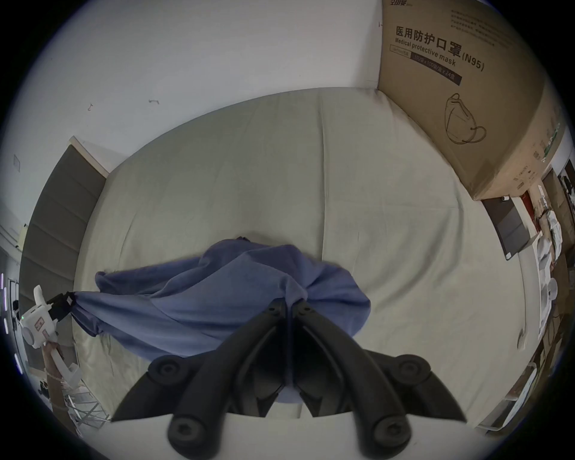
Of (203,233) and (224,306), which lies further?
(203,233)

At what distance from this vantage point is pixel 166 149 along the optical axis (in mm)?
455

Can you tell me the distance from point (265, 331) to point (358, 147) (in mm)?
371

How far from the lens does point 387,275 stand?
20.6 cm

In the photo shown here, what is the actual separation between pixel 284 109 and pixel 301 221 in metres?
0.384

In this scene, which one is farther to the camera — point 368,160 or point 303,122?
point 303,122

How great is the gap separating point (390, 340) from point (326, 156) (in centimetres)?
33.2

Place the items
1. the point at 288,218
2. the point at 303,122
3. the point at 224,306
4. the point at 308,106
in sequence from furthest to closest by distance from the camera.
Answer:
1. the point at 308,106
2. the point at 303,122
3. the point at 288,218
4. the point at 224,306

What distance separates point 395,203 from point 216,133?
0.494 meters

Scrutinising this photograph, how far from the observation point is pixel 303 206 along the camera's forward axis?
0.270 m

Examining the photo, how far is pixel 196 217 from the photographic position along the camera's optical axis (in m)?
0.295

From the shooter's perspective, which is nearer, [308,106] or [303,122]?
[303,122]

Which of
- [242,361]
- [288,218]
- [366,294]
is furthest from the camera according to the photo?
[288,218]

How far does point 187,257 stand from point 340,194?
28.4 centimetres

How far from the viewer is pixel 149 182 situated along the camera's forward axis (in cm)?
38.9

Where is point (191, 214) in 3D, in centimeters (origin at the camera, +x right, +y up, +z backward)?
(-19.0, 3.2, -30.2)

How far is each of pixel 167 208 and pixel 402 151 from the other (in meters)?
0.549

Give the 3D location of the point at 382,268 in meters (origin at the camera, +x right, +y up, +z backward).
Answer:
(0.134, -0.053, -0.211)

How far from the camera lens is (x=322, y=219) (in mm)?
255

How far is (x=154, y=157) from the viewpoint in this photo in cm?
45.7

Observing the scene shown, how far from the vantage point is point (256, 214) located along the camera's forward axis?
0.277 metres

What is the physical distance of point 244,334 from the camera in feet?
0.219

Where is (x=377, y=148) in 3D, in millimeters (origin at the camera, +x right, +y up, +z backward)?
(196, 178, -310)
